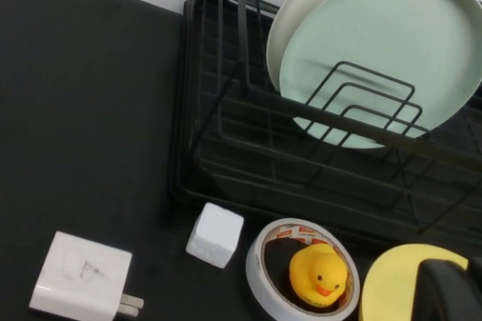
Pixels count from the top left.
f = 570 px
| the duck at 317,269 observed depth | 44.5cm |
| range to the yellow plate at 387,304 | 48.7cm |
| the duck at 317,269 physical width | 4.7cm |
| the yellow plate at 387,304 / the duck at 317,269 distance | 8.5cm |
| the rack at 454,188 distance from viewpoint | 61.2cm |
